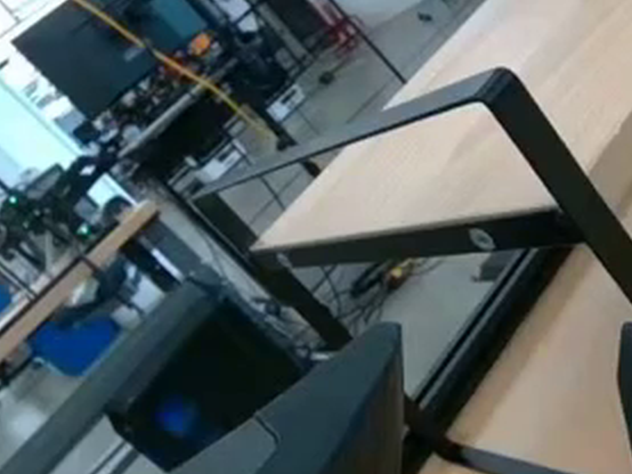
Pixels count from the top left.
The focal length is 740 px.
Please tell me the depth of the spot at pixel (94, 17) as seen from the camera.

2.6m

Please tell me the depth of the spot at pixel (67, 215) as seen from the camera.

2.7m

Please tell me the depth of the spot at pixel (222, 320) as seen from the camera.

2.3m

Please tell me the depth of the spot at pixel (51, 301) as seen from the camera.

2.3m

Please tell me the depth of the spot at pixel (117, 199) as seen from the camera.

2.8m

Please tell me the depth of the spot at pixel (195, 244) as seen from the camera.

2.7m

Give me the range from the camera to the spot at pixel (256, 105).

2.9m

From the spot at pixel (67, 215), how far is the spot at pixel (256, 105)?

0.8m

